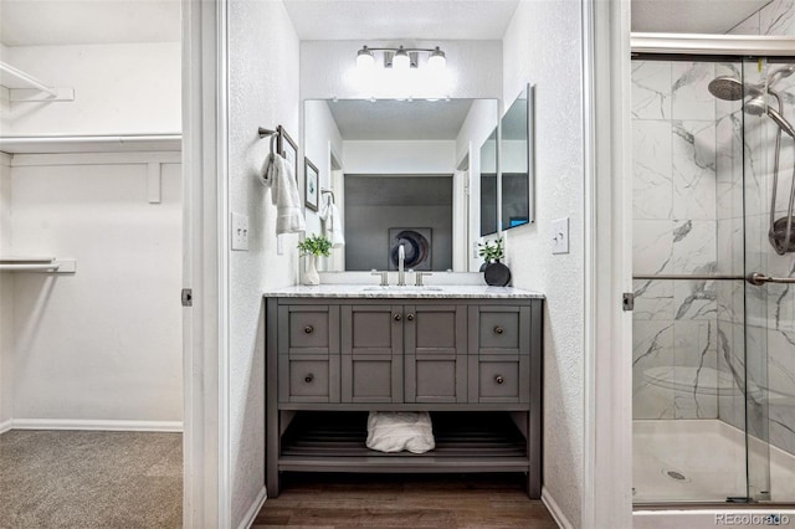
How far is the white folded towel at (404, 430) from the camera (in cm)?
176.0
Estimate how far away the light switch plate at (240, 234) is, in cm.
144.9
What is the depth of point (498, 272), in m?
2.176
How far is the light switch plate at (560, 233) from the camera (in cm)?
151.0
